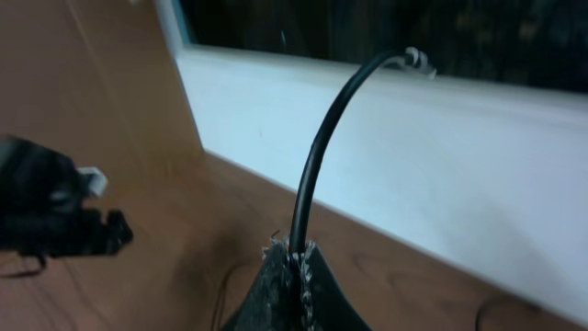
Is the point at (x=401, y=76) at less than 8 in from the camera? No.
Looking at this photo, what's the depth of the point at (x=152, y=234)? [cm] About 82.5 cm.
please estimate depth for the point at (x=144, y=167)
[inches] About 38.5 in.
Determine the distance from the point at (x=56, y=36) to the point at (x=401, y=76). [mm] About 793 mm.
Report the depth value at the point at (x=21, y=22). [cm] About 65.6 cm.
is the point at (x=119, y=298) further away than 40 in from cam No.
